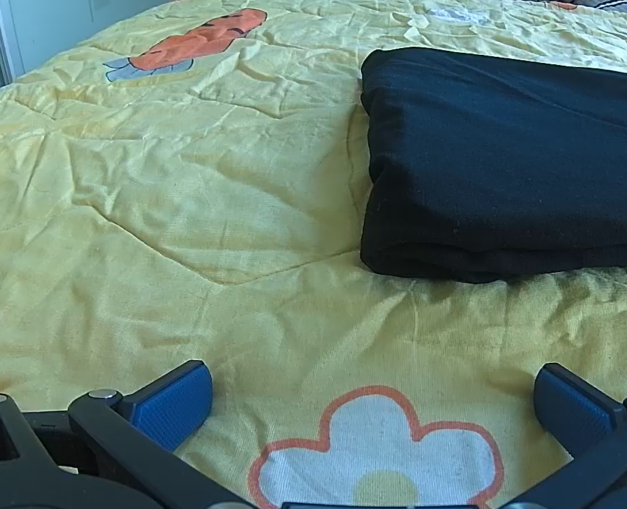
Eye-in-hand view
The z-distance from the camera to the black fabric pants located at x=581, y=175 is 183mm.
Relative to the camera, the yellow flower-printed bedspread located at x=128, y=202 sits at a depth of 231mm.
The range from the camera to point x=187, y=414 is 127mm.
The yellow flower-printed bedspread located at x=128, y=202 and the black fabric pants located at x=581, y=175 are 203mm apart.
